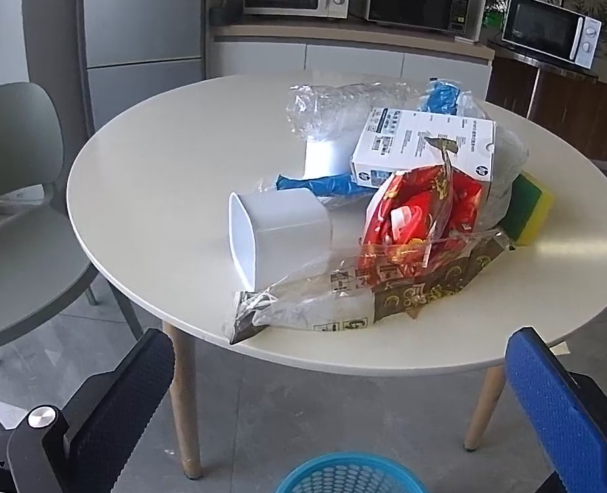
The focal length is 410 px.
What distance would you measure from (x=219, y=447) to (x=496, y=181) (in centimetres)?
79.5

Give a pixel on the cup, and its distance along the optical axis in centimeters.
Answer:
(276,234), 24.9 centimeters

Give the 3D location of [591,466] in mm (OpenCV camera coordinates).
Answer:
(61, 50, 64)

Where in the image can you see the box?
[423, 148]

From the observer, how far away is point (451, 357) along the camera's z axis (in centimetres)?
22.9

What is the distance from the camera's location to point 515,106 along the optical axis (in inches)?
74.08

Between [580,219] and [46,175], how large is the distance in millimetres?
996

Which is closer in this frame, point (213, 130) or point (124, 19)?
point (213, 130)

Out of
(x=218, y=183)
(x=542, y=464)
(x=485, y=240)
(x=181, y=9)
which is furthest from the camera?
(x=181, y=9)

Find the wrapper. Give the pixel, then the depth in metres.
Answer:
(367,287), 0.245 metres

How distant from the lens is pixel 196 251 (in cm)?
29.7

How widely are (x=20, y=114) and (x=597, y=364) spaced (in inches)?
65.80

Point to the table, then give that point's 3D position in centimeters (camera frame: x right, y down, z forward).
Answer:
(146,207), at (-13.8, -3.2, 34.1)

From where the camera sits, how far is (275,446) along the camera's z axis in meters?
0.831

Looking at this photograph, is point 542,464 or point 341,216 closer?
point 341,216

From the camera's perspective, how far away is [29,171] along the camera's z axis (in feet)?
2.594

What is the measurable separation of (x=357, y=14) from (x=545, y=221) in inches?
62.04

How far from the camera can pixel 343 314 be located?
0.246m

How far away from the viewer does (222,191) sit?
0.369 metres

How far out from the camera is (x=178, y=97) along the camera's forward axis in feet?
2.018

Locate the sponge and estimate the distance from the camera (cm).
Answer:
[530,207], 31.1 cm

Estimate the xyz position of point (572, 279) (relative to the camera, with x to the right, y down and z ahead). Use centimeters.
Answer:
(21.5, 3.0, 28.0)
